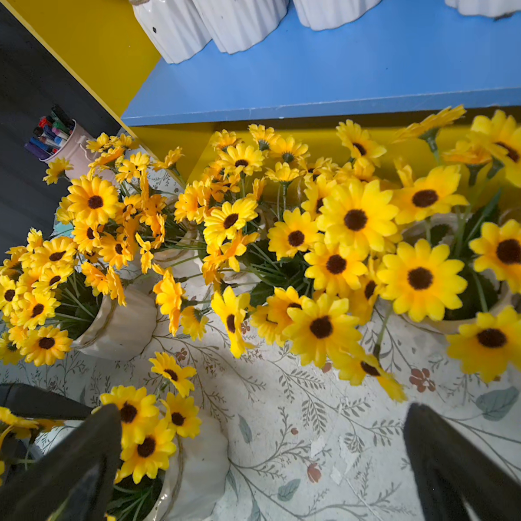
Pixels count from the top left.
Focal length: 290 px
Based on the photo, which is farther from the gripper's fingertips: the blue board near x=415, y=57 or the sunflower near x=420, y=279?
Answer: blue board
Relative to the sunflower near x=420, y=279, where is the white ribbed pot near x=169, y=18 along the camera's left/right, up/down and forward/back axes? Measure in cm. Use signs: + is left and down and forward.
Answer: 19.6, -27.0, 18.9
